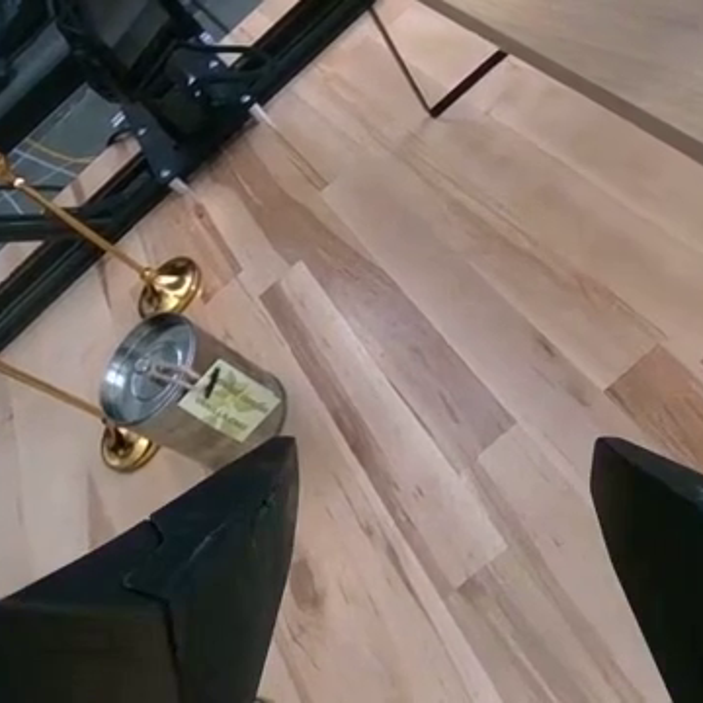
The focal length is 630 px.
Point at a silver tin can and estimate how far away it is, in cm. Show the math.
Pixel: (186, 393)
Opposite edges: (164, 443), (226, 346)
Size in pixels = sqrt((226 - 164)^2 + (443 - 346)^2) = 115 px
Physical size: about 6.9 cm
Depth = focal length * physical size / size in pixels = 630 * 6.9 / 115 = 37.8 cm
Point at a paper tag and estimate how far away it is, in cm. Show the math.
Pixel: (239, 407)
Opposite edges: (213, 427), (246, 376)
Size in pixels = sqrt((246 - 213)^2 + (427 - 376)^2) = 61 px
Physical size: about 3.6 cm
Depth = focal length * physical size / size in pixels = 630 * 3.6 / 61 = 37.2 cm
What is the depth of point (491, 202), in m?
0.432
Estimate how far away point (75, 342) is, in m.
0.603
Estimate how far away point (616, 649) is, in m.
0.276
